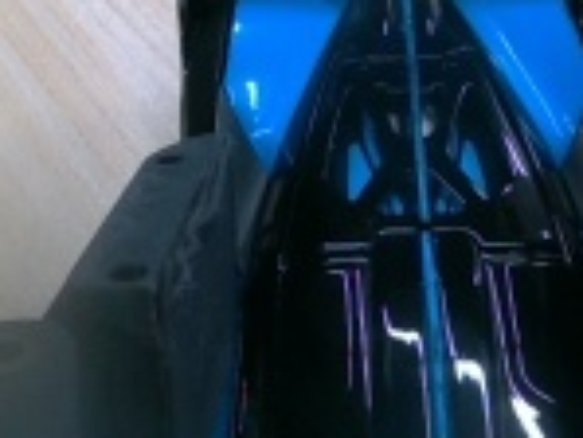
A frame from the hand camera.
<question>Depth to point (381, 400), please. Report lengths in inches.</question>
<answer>3 inches</answer>
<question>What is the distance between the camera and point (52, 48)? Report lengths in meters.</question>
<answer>0.17 meters</answer>
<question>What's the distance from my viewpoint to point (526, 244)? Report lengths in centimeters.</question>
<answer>9 centimeters</answer>
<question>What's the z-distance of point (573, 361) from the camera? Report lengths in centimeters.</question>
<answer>8 centimeters</answer>
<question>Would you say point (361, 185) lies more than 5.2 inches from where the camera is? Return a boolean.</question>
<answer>false</answer>
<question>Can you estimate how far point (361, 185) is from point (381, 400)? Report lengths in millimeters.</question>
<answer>24 millimeters</answer>
